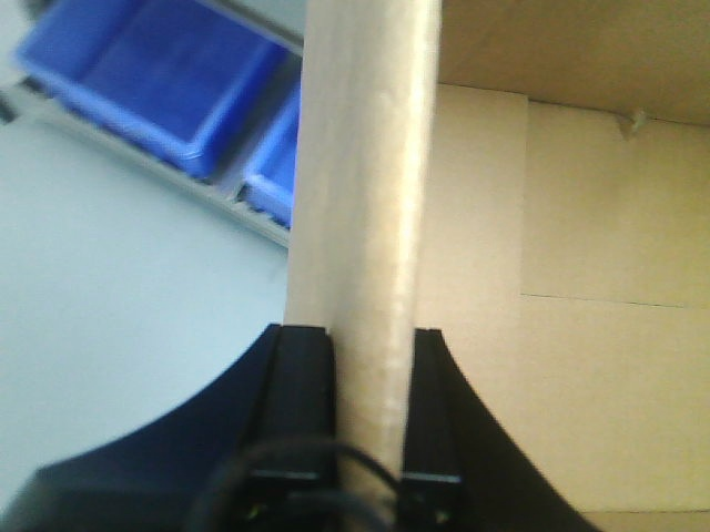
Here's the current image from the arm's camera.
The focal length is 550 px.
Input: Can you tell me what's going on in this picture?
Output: A close-up view shows the edge of an open cardboard box between dark gripper fingers, with blue plastic bins blurred in the background.
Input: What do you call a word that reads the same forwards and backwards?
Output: A palindrome
Input: Measure the straight-line distance from point (x=489, y=79) to the point at pixel (x=366, y=167).
Output: About 256 millimetres
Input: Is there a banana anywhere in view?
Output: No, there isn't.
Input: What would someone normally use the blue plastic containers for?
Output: They are normally used for storing and sorting small items.
Input: Work out how much farther point (x=489, y=79) lies from the camera than the point at pixel (x=366, y=167) does.
Output: About 228 millimetres
Input: So which is further, point (x=432, y=248) or point (x=401, y=254)?
Output: Point (x=432, y=248)
